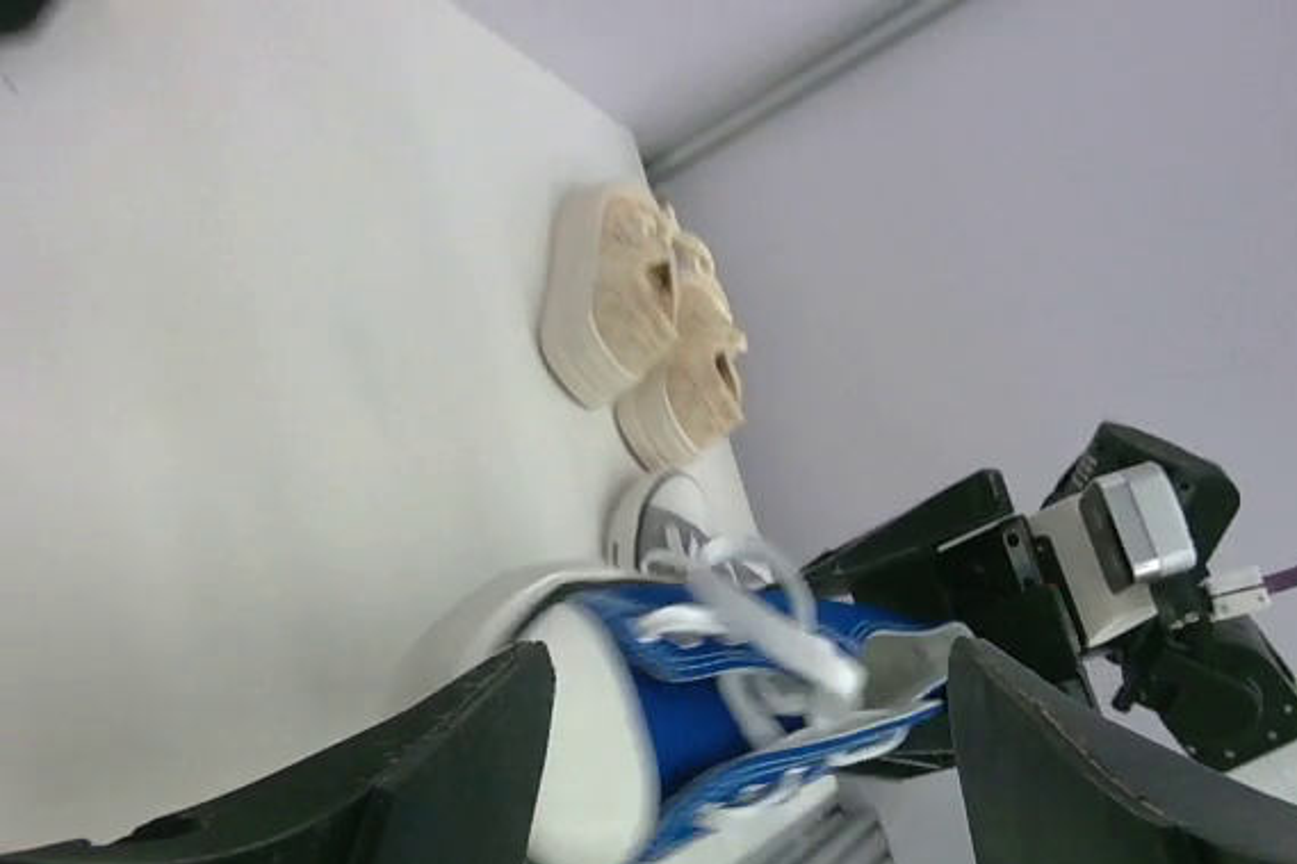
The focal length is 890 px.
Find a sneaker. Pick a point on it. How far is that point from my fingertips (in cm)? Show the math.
Where the fingertips would meet: at (746, 663), depth ≈ 14.9 cm
Sneaker: at (609, 306), depth ≈ 64.1 cm
Ahead = object depth - fingertip depth = 64.1 - 14.9 = 49.2 cm
Right of the fingertips ≈ -9.6 cm
Down from the fingertips ≈ -19.3 cm
Distance = sqrt(ahead^2 + right^2 + down^2) = sqrt(49.2^2 + (-9.6)^2 + (-19.3)^2) = 53.7 cm
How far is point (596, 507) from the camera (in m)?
0.641
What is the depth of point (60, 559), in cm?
32.1
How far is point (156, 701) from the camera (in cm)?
33.4
